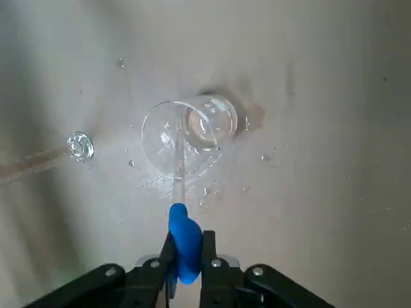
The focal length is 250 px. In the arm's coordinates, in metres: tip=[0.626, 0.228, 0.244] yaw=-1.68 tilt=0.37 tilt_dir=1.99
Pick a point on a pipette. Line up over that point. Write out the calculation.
Pipette: pixel (182, 221)
Going straight down, the gripper lands at: (252, 145)
Offset right in the picture: about 0.000 m
Offset up in the picture: about 0.022 m, ignoring height (the point only appears below the landing spot because of the viewpoint)
Picture right, in the arm's axes = (cos(yaw), sin(yaw)) = (cos(-1.68), sin(-1.68)) = (-0.109, -0.994)
Picture up, in the arm's axes = (-sin(yaw), cos(yaw)) = (0.994, -0.109)
Move = offset right * picture right + offset up * picture up = 0.000 * (-0.109, -0.994) + 0.022 * (0.994, -0.109) = (0.022, -0.002) m
New position = tip + move = (0.626, 0.228) + (0.022, -0.002) = (0.648, 0.226) m
Distance to move = sqrt(0.022^2 + (-0.002)^2) = 0.022 m
Lined up before the move (within 0.02 m)? 0.022 >= 0.02, so no
